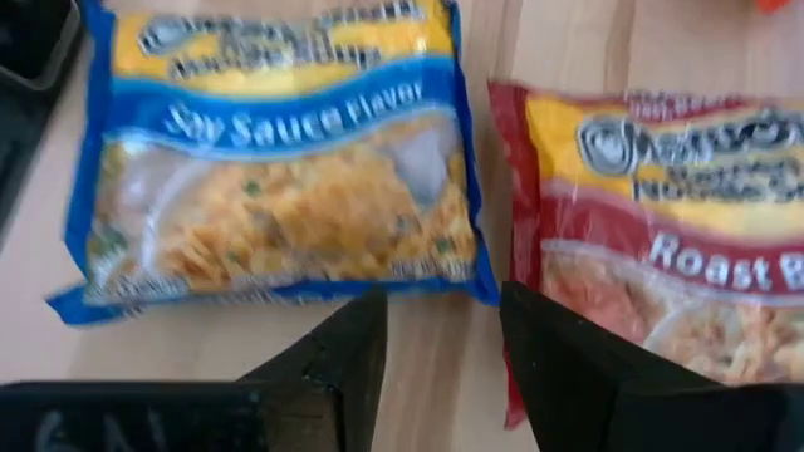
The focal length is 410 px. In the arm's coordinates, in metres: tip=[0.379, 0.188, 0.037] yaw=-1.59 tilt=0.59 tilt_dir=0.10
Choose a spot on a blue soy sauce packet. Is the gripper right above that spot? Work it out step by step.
Blue soy sauce packet: pixel (282, 163)
Where the gripper would land: (441, 303)
Error right in the image ≈ -0.046 m
Error up in the image ≈ 0.038 m
Image right, in the arm's axes = (cos(yaw), sin(yaw)) = (cos(-1.59), sin(-1.59)) = (-0.019, -1.000)
Image up, in the arm's axes = (-sin(yaw), cos(yaw)) = (1.000, -0.019)
Move = error right × image right + error up × image up = -0.046 × (-0.019, -1.000) + 0.038 × (1.000, -0.019) = (0.039, 0.045) m
Target = tip + move = (0.379, 0.188) + (0.039, 0.045) = (0.418, 0.233) m
Length of the move = √(0.039² + 0.045²) = 0.060 m
Lined up (within 0.02 m)? 0.060 ≥ 0.02, so no
